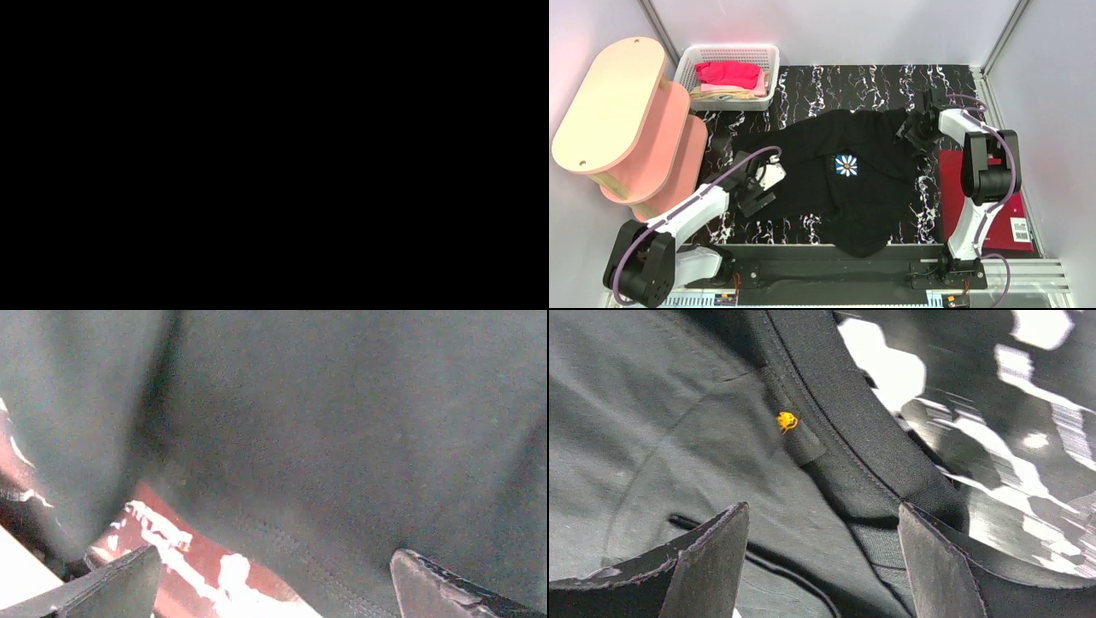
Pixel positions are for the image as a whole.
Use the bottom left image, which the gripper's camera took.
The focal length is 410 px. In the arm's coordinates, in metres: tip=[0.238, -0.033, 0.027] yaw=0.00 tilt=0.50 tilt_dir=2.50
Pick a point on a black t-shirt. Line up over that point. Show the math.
Black t-shirt: pixel (385, 406)
Going straight down, the gripper lands at: (293, 532)
Gap right in the picture ≈ 0.027 m
Gap up in the picture ≈ 0.055 m
Picture right, in the arm's axes = (cos(yaw), sin(yaw)) = (cos(0.00), sin(0.00)) = (1.000, 0.000)
Picture up, in the arm's axes = (-sin(yaw), cos(yaw)) = (0.000, 1.000)
Move = gap right × picture right + gap up × picture up = 0.027 × (1.000, 0.000) + 0.055 × (0.000, 1.000) = (0.027, 0.055) m
Target = tip + move = (0.238, -0.033) + (0.027, 0.055) = (0.265, 0.022) m
Distance to move = √(0.027² + 0.055²) = 0.061 m
Already lined up (within 0.02 m)? 0.061 ≥ 0.02, so no
